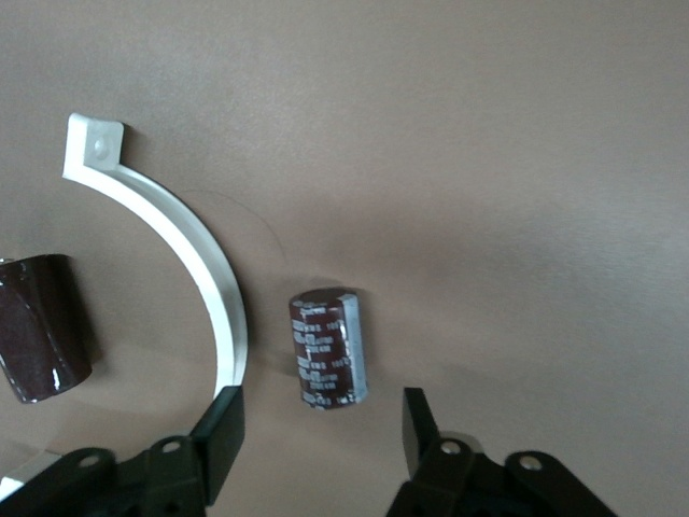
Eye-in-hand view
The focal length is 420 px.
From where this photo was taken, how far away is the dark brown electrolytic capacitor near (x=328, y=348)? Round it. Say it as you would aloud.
seventeen centimetres
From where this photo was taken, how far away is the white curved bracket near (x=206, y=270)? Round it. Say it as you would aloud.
seventeen centimetres
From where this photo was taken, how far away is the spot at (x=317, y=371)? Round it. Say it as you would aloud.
seventeen centimetres
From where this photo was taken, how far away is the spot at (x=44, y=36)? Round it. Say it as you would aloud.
eighteen centimetres
